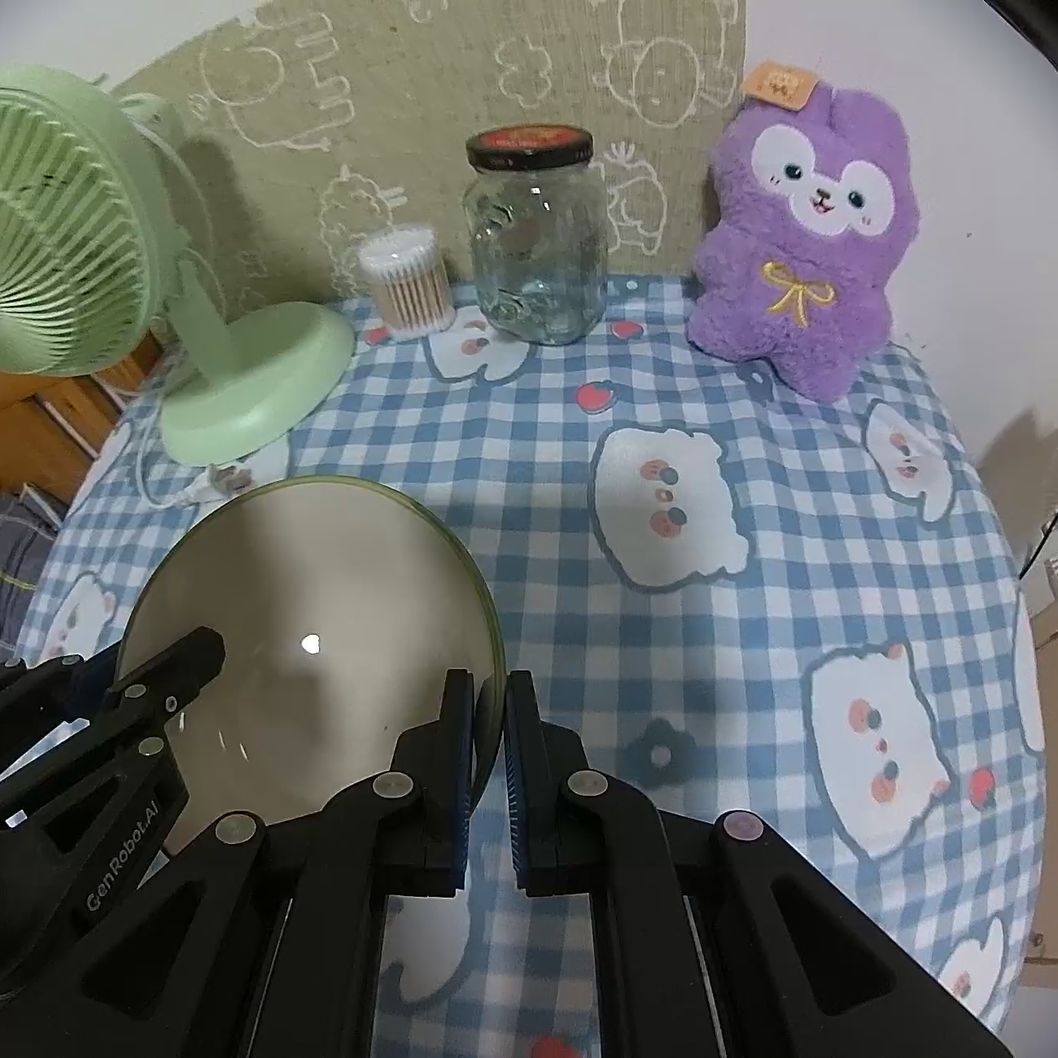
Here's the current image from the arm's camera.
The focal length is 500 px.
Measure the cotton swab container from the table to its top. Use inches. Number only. 2.8
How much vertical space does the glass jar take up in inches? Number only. 5.4
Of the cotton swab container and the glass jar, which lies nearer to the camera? glass jar
